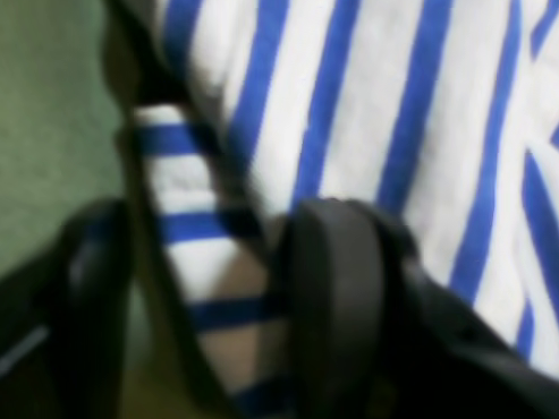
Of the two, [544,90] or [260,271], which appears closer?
[260,271]

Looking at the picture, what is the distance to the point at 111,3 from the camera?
0.124m

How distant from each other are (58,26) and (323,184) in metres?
0.061

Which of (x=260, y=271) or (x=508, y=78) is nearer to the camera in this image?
(x=260, y=271)

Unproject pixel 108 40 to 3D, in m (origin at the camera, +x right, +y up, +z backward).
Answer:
(-0.034, 0.033, -0.123)

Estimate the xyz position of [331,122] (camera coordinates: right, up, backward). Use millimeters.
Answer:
(10, 18, -134)

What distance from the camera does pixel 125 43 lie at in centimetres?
12.5

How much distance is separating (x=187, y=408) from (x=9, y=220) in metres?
0.051

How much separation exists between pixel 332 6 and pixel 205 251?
6.1 centimetres

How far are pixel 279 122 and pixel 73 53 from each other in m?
0.042

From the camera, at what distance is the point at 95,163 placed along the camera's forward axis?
0.392 feet

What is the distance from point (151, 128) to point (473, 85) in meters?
0.071

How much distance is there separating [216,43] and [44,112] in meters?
0.035

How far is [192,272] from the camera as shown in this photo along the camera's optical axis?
0.370 ft

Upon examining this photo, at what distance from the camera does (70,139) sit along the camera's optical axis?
0.118m

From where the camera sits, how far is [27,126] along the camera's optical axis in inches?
4.50

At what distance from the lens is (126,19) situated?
125mm

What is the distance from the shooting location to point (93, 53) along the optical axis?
12.2 cm

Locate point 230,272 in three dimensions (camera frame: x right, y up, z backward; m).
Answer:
(-0.009, -0.012, -0.114)

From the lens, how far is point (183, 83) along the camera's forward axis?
0.126m
